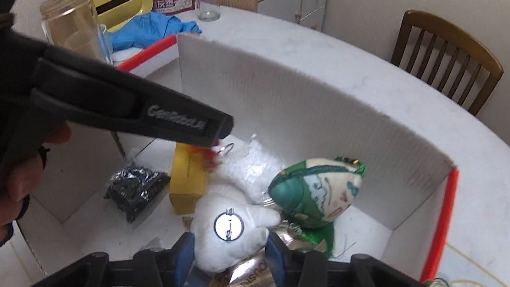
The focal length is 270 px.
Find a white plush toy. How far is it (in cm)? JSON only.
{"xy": [230, 229], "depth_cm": 14.0}
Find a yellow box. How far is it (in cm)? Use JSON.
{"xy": [187, 179], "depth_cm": 22.5}
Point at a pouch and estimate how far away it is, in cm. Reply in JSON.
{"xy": [312, 194], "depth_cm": 16.9}
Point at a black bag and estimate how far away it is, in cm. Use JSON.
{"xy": [137, 188], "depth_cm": 23.5}
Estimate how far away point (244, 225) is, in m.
0.142
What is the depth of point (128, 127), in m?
0.084
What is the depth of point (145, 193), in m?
0.235
